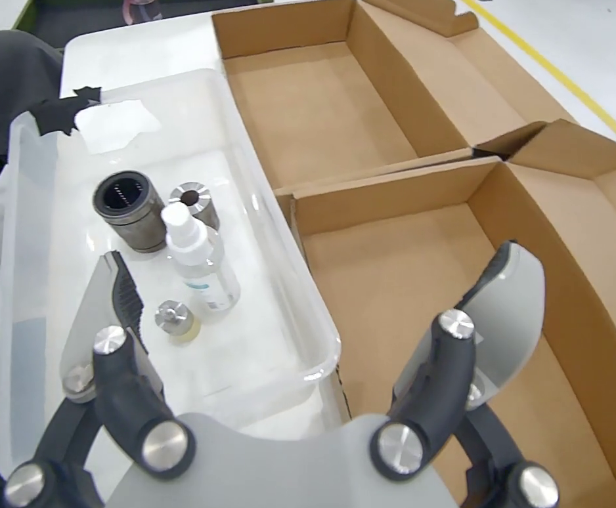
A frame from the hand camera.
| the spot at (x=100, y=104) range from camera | 28 centimeters |
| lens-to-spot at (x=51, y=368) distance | 26 centimeters |
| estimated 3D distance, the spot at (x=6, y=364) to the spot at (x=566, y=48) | 260 centimeters |
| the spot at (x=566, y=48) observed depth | 168 centimeters |
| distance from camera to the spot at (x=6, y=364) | 18 centimeters |
